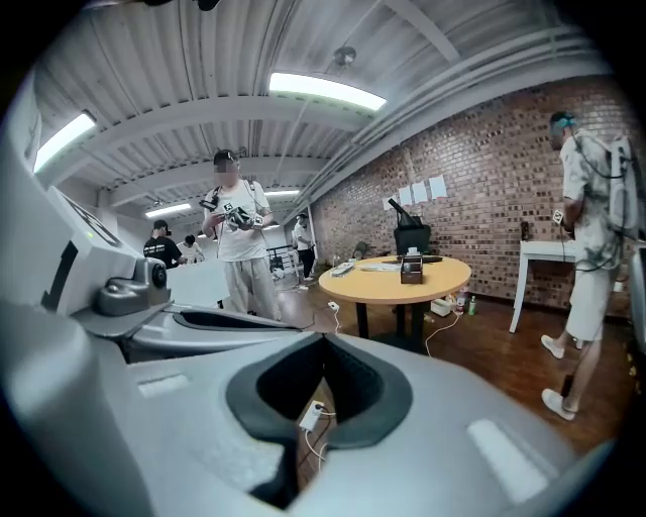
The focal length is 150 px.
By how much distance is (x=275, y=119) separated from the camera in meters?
1.57

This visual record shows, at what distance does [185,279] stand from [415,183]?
279.8 centimetres

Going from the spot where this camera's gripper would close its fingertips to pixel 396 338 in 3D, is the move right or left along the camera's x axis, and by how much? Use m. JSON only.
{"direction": "right", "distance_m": 0.689}

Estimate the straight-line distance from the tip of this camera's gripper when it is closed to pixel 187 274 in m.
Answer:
0.89

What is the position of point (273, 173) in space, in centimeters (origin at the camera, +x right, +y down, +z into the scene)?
(-114.9, -183.8, 304.3)

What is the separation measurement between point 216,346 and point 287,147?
292.9 cm

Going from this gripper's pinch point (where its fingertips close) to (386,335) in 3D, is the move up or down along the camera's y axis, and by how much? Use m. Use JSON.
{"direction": "down", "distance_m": 0.746}

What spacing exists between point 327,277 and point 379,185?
238.0cm

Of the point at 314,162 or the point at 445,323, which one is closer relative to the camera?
the point at 445,323

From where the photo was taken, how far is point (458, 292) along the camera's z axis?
1.39 m

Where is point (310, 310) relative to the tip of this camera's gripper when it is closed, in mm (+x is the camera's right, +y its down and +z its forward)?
(-213, 777, 2123)

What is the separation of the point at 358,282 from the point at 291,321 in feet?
4.96

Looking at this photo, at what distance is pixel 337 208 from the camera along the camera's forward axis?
13.036 feet

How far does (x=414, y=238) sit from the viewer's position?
1.86m

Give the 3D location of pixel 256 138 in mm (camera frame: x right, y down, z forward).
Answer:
(-1226, -2115, 2216)

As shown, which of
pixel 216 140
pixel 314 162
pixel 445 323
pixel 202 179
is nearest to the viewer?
pixel 445 323

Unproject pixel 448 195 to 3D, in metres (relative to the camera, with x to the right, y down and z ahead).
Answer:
(1.635, -0.800, 1.607)

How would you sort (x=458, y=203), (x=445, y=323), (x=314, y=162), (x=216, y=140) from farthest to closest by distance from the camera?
(x=314, y=162)
(x=216, y=140)
(x=458, y=203)
(x=445, y=323)

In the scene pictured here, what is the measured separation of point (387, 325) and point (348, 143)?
2.83 m

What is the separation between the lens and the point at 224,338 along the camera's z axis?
69 millimetres

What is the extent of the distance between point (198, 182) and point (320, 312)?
3.50 m

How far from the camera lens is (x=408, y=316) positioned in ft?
5.09

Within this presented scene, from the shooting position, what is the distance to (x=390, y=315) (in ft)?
5.59

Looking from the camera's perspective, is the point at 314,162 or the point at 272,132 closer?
the point at 272,132

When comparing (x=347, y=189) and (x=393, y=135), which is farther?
(x=347, y=189)

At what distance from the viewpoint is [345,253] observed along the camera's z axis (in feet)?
13.52

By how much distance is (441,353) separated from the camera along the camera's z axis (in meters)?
0.94
